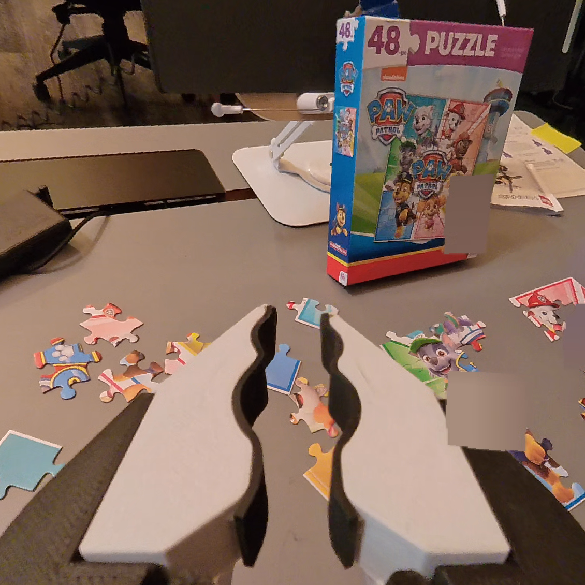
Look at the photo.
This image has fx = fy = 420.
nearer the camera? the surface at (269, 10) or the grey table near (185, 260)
That's the surface at (269, 10).

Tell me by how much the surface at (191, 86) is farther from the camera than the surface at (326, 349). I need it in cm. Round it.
It's 23 cm deeper.

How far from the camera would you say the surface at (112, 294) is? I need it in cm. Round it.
Somewhere near 39 cm.

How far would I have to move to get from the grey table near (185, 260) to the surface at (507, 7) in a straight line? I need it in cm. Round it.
Close to 41 cm.

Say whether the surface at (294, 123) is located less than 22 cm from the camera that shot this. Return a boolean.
False

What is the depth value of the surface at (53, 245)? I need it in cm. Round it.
The camera is 41 cm from the surface at (53, 245).

